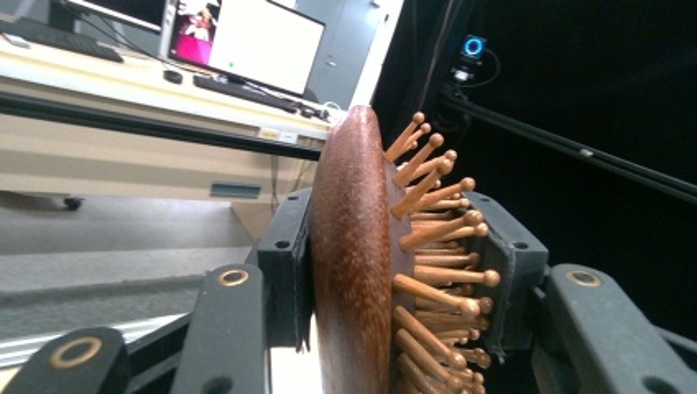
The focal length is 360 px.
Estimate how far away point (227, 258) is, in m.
1.672
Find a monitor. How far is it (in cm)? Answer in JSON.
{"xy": [247, 38], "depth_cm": 153.1}
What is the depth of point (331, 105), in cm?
186.6
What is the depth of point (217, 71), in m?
1.535
